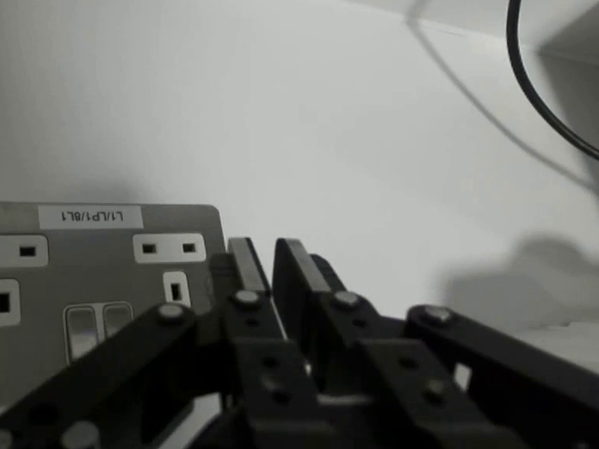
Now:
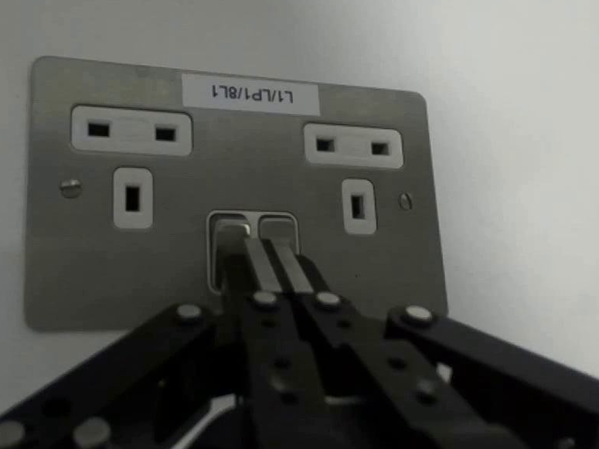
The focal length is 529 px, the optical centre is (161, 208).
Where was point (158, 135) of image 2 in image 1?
[22, 252]
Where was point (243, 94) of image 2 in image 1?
[85, 217]
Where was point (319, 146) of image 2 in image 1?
[144, 250]
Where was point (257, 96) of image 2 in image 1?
[96, 217]
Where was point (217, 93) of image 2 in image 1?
[65, 218]
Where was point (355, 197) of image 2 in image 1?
[173, 284]
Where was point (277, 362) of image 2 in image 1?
on the gripper
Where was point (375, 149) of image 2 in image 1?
[185, 248]
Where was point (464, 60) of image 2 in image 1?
[243, 179]
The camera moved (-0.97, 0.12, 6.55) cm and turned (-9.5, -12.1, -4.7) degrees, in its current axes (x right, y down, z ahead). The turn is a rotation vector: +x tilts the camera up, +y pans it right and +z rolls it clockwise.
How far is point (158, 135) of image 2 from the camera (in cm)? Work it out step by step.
In image 1: (22, 252)
Lens distortion: small
Corrected for the turn = (22, 252) rotated by (9.5, 12.1, 4.7) degrees = (137, 157)
Parallax in y = 157 - 135 = 22 px
Pixels from centre = 157 - 208 = -51 px
Depth = (focal length * move down - pixels from centre * move ahead) / parallax = (529 * 0.12 - (-51) * 6.55) / 22 = (63.48 - (-334.05)) / 22 = 397.53 / 22 = 18.1 cm
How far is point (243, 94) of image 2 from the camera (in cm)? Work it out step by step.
In image 1: (85, 217)
Lens distortion: small
Corrected for the turn = (85, 217) rotated by (9.5, 12.1, 4.7) degrees = (200, 127)
Parallax in x = 200 - 243 = -43 px
Pixels from centre = 200 - 161 = 39 px
Depth = (focal length * move right - pixels from centre * move ahead) / parallax = (529 * (-0.97) - 39 * 6.55) / (-43) = (-513.13 - 255.45) / (-43) = -768.58 / (-43) = 17.9 cm
